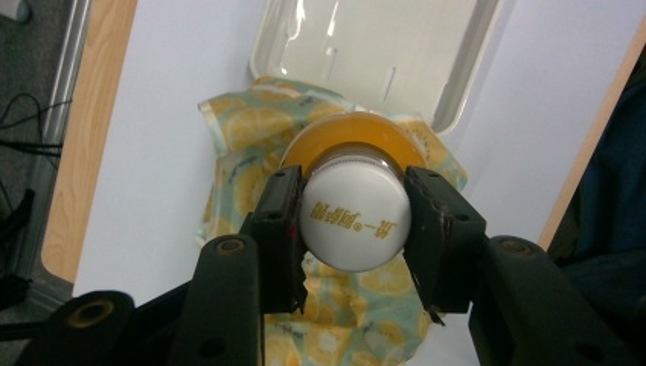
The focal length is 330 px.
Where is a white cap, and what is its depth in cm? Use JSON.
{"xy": [355, 209], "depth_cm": 9.1}
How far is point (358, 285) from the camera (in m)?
0.305
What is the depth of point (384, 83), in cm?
34.0
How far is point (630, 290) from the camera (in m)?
0.363
